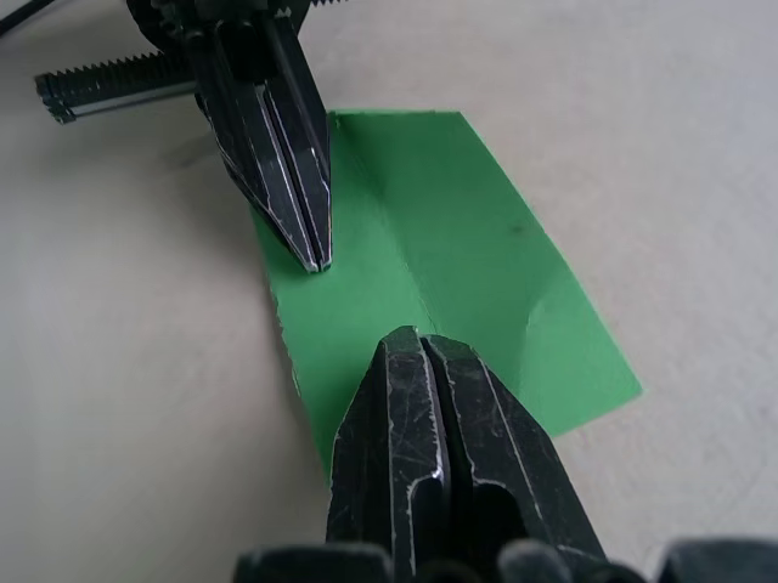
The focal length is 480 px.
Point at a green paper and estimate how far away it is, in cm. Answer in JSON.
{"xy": [441, 252], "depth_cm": 12.8}
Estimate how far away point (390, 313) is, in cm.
12.0
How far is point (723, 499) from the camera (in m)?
0.091
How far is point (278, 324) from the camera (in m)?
0.126
